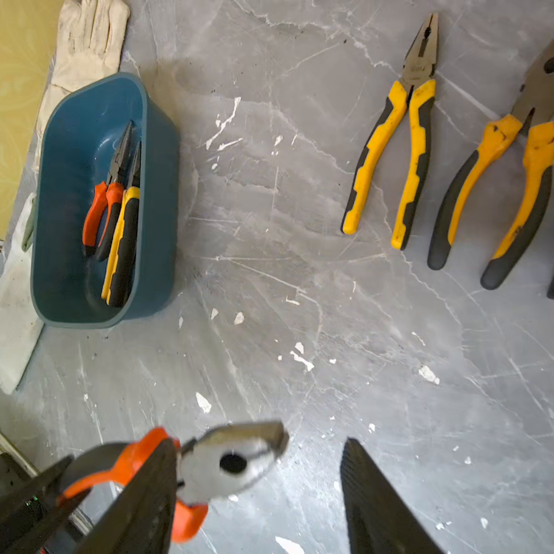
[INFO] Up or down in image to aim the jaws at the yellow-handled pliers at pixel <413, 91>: up
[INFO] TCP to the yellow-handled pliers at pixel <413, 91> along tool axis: 21.9 centimeters
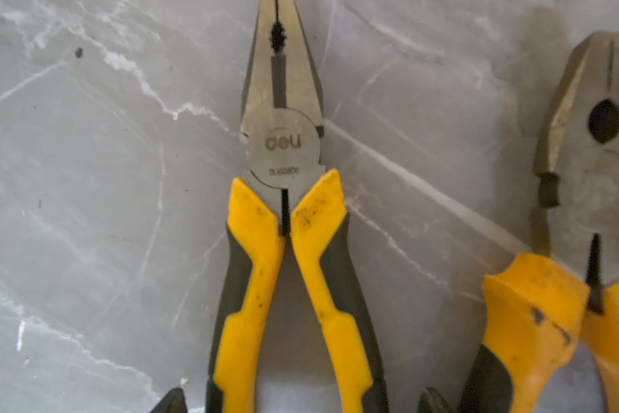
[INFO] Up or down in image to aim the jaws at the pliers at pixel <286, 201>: up
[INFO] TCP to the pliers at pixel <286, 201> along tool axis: 2.5 centimeters
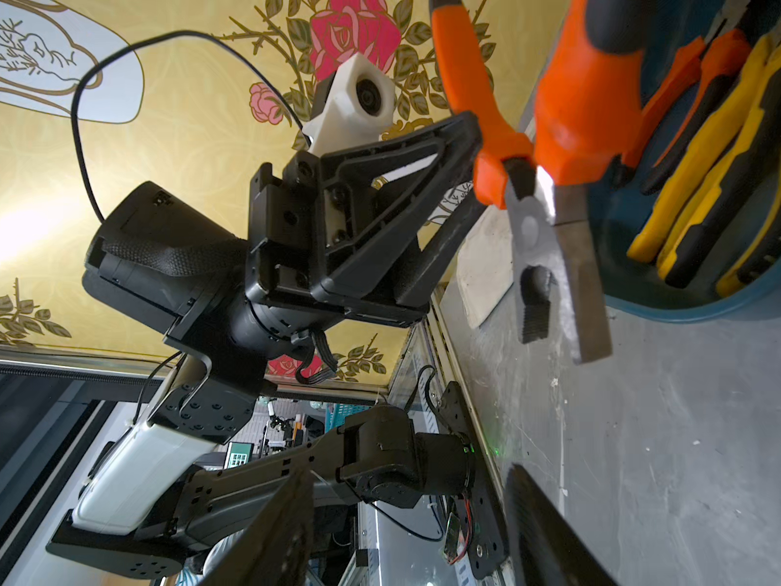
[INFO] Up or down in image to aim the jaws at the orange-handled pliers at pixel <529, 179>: up
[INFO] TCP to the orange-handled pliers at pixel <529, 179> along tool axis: 3.6 centimeters
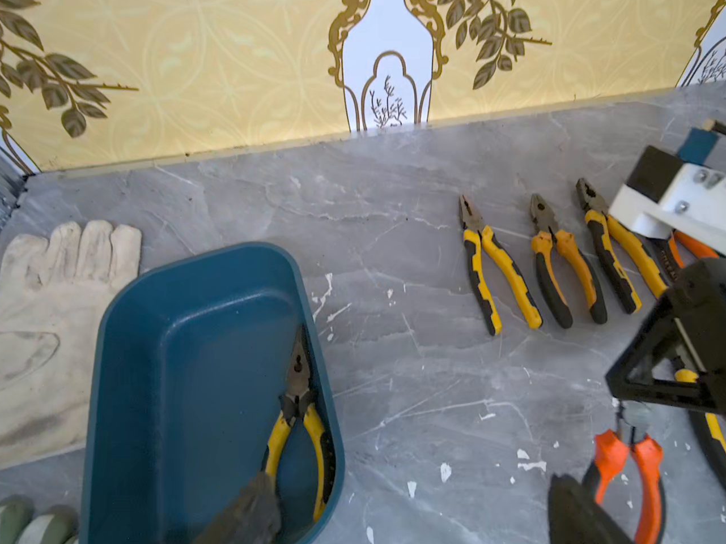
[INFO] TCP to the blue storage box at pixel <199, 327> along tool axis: 24.9 centimeters
